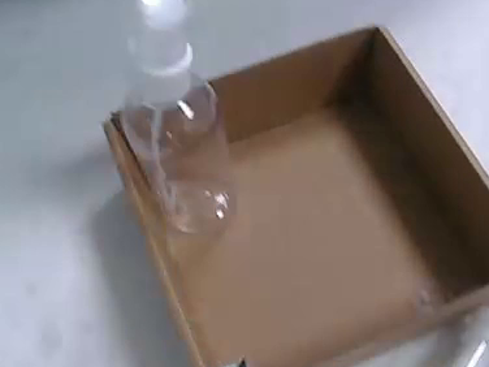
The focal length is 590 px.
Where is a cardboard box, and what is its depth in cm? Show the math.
Pixel: (371, 233)
Endpoints: (271, 59), (380, 348)
Size in the image = √((380 - 271)² + (348 - 59)²) = 309 px
Actual size ≈ 15.6 cm
Distance from the camera = focal length · actual size / size in the image = 590 · 15.6 / 309 = 29.8 cm
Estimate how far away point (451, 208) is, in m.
0.301
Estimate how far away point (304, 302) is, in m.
0.295
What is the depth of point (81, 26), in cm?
37.5
